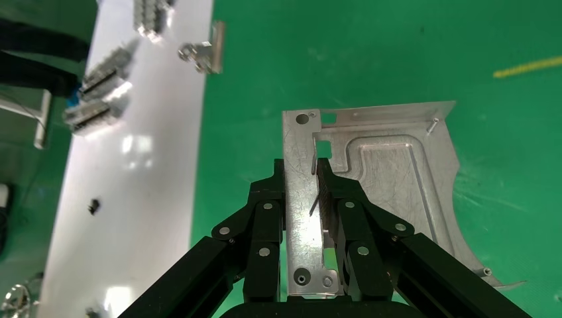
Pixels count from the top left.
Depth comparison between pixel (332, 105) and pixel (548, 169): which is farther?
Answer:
pixel (332, 105)
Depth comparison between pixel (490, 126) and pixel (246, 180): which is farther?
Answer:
pixel (246, 180)
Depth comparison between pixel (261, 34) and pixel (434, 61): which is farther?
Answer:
pixel (261, 34)
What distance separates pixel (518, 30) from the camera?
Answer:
about 242 mm
